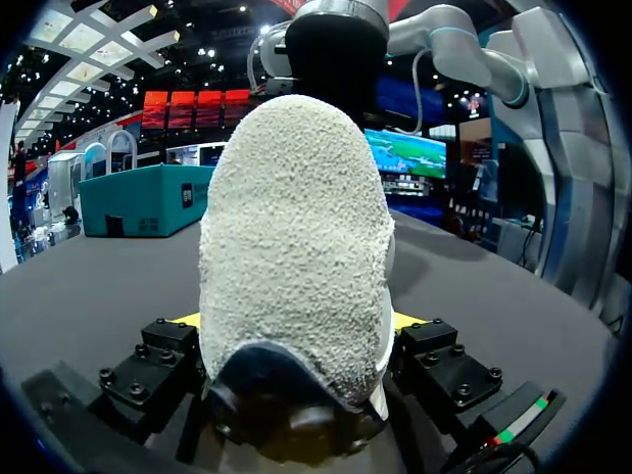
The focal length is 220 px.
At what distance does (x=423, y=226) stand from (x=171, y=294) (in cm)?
53.7

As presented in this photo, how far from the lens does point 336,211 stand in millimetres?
55

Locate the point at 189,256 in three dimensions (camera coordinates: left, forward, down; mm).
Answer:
(179, 269, 29)

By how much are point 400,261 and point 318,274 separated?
0.259 metres

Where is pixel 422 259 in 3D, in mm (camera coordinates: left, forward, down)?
(-153, 284, 33)

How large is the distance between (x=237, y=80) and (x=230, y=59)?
0.602 m

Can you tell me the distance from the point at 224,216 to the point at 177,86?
6.042m

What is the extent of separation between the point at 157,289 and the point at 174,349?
0.162m

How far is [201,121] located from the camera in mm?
3958

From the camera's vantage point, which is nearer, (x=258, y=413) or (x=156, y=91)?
(x=258, y=413)

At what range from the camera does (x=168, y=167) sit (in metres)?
0.329

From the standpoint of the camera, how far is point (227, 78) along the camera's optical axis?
379.3 cm

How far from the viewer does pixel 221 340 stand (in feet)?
0.162

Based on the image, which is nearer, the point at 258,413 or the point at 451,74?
the point at 258,413

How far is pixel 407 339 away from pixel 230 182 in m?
0.079

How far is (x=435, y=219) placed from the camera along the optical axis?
2.800m

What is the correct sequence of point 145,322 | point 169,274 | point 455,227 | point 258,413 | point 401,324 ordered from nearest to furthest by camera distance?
point 258,413 → point 401,324 → point 145,322 → point 169,274 → point 455,227

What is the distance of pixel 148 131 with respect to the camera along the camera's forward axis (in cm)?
360.4

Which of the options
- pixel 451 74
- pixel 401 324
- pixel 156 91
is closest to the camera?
pixel 401 324

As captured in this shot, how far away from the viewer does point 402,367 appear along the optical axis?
6.9 centimetres

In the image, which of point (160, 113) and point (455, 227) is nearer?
point (455, 227)

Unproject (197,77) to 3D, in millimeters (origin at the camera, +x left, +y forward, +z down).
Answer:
(2827, 3557, -3861)

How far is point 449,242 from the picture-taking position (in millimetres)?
372
